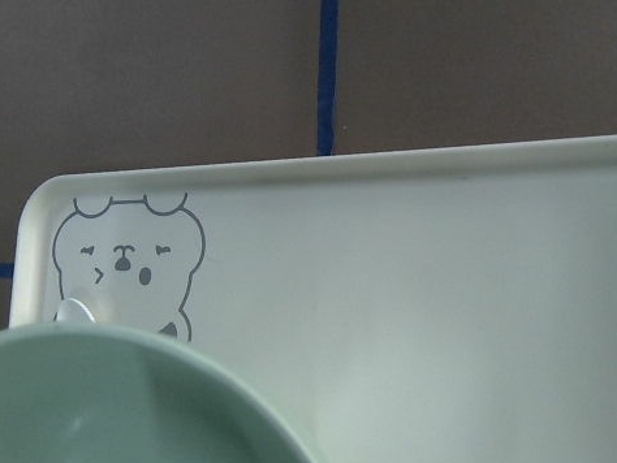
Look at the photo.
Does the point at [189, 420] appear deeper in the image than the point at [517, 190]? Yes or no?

no

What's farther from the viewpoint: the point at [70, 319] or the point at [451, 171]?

the point at [70, 319]

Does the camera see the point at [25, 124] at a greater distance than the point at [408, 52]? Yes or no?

yes

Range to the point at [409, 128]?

around 298 mm

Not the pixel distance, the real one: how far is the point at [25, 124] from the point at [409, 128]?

around 262 mm

